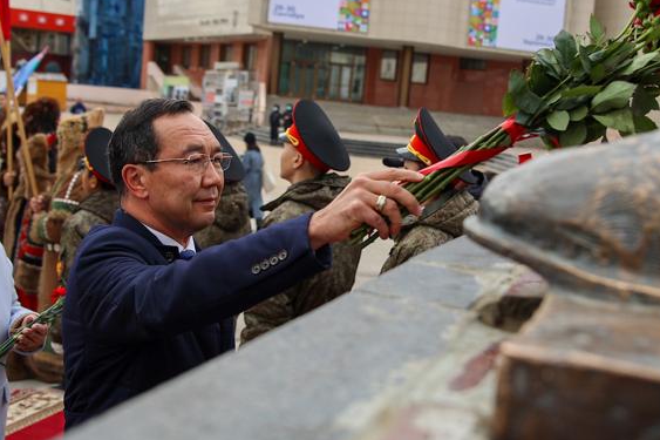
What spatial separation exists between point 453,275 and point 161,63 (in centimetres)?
4256

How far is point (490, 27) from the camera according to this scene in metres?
29.3

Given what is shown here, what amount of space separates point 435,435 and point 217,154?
1463mm

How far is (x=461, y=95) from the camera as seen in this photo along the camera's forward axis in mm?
32088

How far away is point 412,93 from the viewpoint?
31912 mm

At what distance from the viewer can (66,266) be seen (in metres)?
4.61

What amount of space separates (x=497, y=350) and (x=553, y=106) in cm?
93

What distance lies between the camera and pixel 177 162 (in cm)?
217

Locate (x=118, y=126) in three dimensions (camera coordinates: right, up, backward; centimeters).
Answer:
(-62, 28, -237)

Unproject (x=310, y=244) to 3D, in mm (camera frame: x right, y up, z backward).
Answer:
(-45, -57, -1850)

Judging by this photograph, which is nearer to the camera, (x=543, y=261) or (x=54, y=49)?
(x=543, y=261)

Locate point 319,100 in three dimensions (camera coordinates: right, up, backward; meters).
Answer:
(-0.40, 4.84, -31.89)

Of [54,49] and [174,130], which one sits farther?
[54,49]

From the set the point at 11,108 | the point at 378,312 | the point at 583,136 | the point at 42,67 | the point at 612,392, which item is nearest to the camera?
the point at 612,392

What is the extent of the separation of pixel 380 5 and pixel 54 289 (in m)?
25.2

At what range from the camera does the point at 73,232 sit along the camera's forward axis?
4333mm

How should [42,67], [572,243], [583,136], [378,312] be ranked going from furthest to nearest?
[42,67] → [583,136] → [378,312] → [572,243]

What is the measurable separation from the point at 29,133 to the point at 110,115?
25.7 meters

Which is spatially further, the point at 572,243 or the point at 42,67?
the point at 42,67

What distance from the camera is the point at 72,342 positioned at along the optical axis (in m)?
2.12

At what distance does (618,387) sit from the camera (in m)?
0.90

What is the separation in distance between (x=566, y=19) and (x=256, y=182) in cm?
2253

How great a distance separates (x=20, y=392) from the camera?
476 cm
